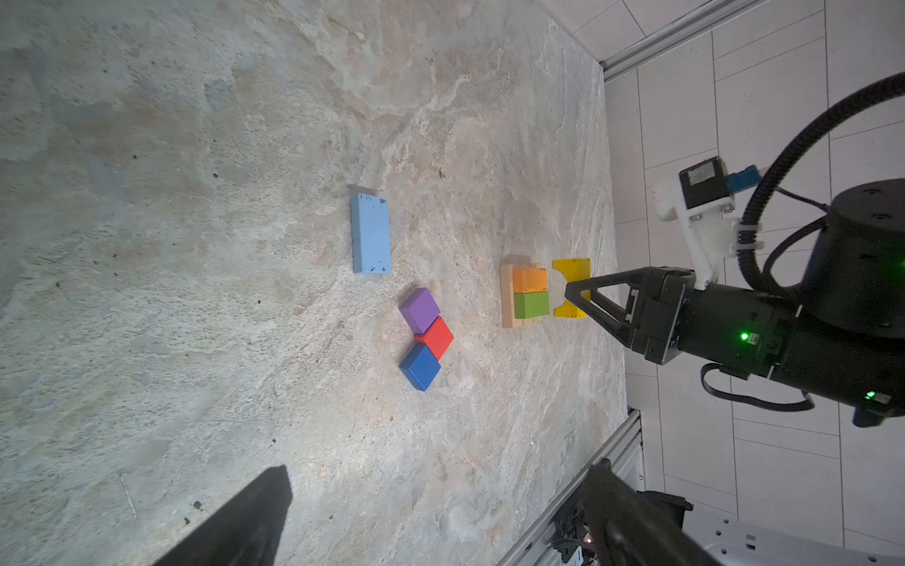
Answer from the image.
| shallower of the yellow wood block at x=573, y=268 and the light-blue block at x=369, y=207 | The light-blue block. |
| shallower of the orange block at x=529, y=278 and the purple cube | The purple cube. |
| the light-blue block at x=369, y=207 span across | 3 centimetres. |
| straight-line distance the orange block at x=529, y=278 to the light-blue block at x=369, y=207 | 23 centimetres. |
| width across the purple cube | 3 centimetres. |
